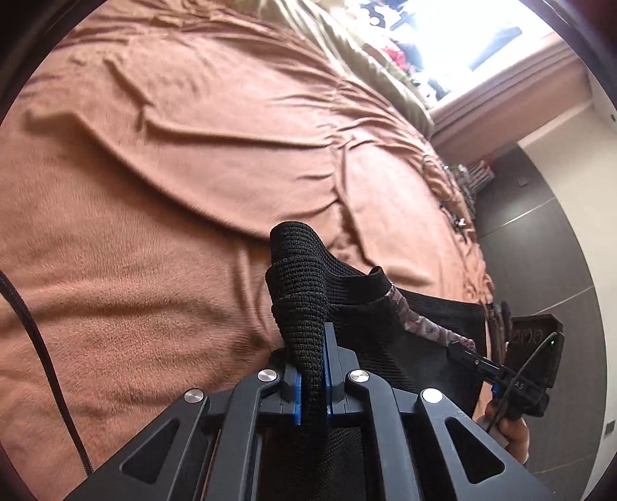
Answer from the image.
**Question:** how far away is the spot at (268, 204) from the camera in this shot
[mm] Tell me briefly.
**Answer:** The camera is 192mm from the spot at (268, 204).

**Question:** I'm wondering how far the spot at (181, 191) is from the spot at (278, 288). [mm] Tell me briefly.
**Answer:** ~105mm

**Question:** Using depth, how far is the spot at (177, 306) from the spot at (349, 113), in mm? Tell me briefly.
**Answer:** Estimated: 511mm.

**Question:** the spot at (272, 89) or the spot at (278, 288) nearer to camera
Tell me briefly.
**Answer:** I'd say the spot at (278, 288).

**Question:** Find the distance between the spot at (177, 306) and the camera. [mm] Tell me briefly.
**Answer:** Roughly 119mm.

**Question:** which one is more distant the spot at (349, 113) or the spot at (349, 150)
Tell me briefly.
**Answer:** The spot at (349, 113) is further away.

